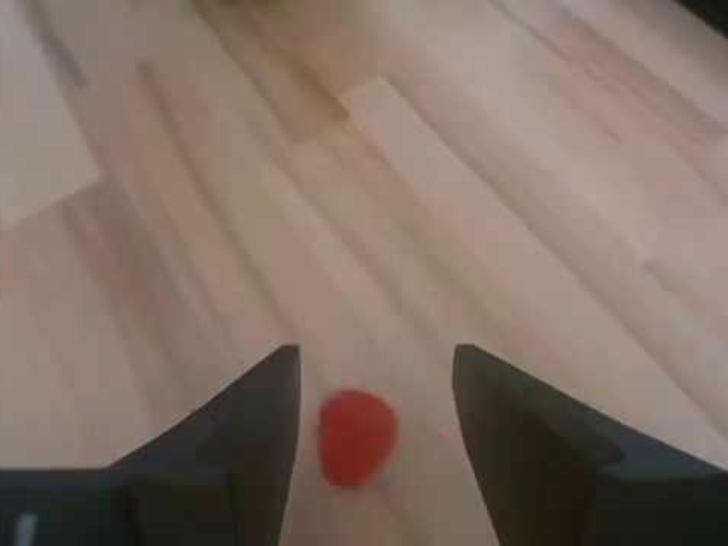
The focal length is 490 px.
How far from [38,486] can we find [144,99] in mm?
205

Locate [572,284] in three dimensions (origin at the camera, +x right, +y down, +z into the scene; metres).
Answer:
(0.070, 0.004, 0.170)

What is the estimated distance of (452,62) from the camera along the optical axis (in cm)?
21.2

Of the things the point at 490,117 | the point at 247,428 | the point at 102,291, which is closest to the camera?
the point at 247,428

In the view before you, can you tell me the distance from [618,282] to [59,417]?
0.189m

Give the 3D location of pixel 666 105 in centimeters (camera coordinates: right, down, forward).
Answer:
(12.1, -6.7, 20.2)

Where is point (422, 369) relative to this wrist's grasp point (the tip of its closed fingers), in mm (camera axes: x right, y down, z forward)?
(14, 11, 49)

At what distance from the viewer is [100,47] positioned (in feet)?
0.712

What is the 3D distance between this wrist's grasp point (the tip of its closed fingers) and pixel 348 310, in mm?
58

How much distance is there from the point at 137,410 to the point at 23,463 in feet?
0.122

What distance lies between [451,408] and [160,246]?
11.6 cm

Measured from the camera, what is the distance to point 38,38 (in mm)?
219

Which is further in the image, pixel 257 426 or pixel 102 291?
pixel 102 291

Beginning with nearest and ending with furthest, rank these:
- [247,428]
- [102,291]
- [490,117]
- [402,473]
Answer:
[247,428] < [402,473] < [102,291] < [490,117]

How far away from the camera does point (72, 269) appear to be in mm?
172

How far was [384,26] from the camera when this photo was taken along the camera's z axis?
0.724 ft

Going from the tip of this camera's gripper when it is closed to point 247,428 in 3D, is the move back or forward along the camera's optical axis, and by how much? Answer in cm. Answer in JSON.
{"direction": "back", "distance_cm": 4.3}

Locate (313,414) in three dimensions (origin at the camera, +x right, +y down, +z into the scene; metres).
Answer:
(-0.016, 0.044, 0.152)

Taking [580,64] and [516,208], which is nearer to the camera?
[516,208]

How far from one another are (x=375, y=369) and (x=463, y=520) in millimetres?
50

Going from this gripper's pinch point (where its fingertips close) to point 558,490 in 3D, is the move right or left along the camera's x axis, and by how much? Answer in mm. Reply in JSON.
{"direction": "right", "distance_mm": 22}

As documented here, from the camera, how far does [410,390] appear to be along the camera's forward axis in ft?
0.510

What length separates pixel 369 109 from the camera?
20.1cm

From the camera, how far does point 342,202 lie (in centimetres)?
18.4

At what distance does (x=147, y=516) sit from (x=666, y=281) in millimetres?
181

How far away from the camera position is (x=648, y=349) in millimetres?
161
